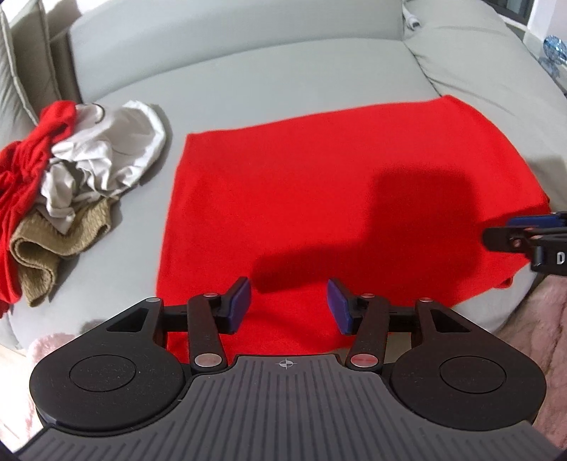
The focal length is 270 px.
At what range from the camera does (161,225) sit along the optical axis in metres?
0.250

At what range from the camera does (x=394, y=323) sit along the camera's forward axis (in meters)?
0.091

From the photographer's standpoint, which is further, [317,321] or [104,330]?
[317,321]

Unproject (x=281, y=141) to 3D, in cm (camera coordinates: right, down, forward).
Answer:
(-0.9, -9.0, 28.4)

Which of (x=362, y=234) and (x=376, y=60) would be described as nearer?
(x=362, y=234)

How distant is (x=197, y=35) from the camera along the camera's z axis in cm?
46.0

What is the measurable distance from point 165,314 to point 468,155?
0.302 meters

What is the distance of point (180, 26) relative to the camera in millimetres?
439

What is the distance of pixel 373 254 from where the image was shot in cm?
18.7

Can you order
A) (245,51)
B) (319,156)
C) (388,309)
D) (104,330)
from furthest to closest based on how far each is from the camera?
(245,51) → (319,156) → (388,309) → (104,330)

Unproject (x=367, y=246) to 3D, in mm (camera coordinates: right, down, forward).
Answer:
(58, 18, 190)

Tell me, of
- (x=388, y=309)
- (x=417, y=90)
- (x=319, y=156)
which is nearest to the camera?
(x=388, y=309)

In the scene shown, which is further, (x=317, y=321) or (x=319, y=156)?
(x=319, y=156)

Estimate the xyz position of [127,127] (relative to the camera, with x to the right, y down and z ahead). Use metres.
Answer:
(-0.236, -0.138, 0.314)

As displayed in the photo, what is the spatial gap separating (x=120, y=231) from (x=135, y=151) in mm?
123

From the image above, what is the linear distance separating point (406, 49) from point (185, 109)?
465 mm

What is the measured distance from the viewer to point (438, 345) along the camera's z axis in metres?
0.059

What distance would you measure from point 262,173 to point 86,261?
218mm

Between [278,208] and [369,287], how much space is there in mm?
94

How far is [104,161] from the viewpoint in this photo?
24.9 cm

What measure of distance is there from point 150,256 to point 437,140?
12.82 inches

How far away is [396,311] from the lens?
0.093 metres

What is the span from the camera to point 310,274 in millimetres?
183
